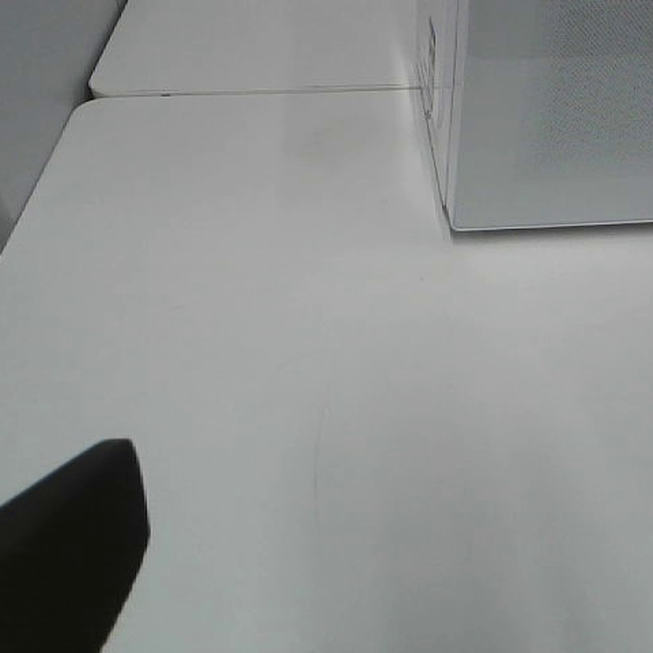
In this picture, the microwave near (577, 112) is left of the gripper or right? Right.
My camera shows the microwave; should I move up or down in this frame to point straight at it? Up.
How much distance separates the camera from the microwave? ~467 millimetres.
